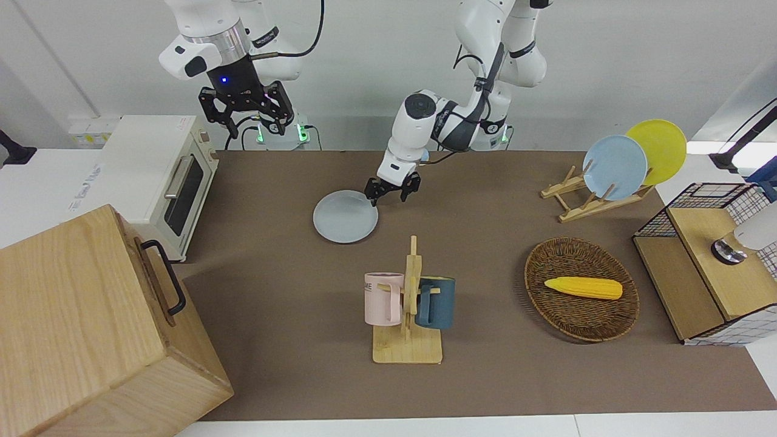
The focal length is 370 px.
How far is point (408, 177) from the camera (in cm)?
94.3
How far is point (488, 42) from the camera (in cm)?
81.2
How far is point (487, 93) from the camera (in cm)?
84.1
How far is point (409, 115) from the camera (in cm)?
78.1
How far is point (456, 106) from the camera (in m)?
0.860
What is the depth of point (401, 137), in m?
0.821
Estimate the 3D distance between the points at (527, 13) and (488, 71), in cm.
31.1
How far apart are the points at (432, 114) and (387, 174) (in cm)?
17.1
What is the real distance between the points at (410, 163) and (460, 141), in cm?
12.4
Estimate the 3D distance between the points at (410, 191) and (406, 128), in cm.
26.8
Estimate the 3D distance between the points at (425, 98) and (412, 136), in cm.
8.4
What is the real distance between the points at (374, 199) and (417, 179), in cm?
13.0
